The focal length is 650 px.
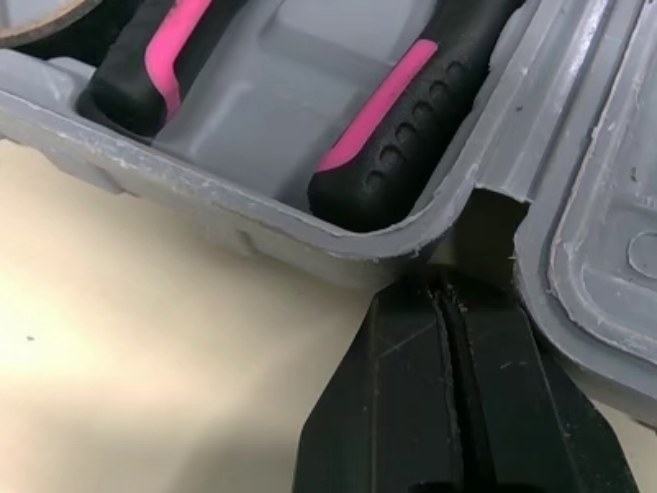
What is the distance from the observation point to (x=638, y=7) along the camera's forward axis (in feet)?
0.312

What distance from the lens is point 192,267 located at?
105mm

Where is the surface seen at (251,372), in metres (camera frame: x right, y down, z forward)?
(-0.012, 0.019, 0.099)

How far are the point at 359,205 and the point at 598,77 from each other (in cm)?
3.9

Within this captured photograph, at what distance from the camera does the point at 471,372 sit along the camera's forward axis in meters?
0.068

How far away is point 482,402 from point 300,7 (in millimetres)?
79

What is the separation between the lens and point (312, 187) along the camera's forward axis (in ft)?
0.297

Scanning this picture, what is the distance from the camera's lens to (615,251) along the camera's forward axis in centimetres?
9.0

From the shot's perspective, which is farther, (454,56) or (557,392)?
(454,56)

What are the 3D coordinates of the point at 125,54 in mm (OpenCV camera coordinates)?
(-30, -28, 96)

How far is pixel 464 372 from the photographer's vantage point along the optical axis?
70 millimetres

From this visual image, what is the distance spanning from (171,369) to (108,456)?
15mm

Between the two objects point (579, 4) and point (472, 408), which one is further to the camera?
point (579, 4)

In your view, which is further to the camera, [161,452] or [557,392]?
[161,452]

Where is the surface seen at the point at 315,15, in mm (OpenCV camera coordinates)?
(-2, -40, 113)

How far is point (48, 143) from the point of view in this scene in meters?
0.098

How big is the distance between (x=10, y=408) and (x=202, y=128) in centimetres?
5.3

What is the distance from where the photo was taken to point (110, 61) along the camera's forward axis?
0.316ft

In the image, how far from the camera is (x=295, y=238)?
84 mm

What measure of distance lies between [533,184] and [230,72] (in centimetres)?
5.6

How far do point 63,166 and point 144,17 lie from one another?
1.04 inches
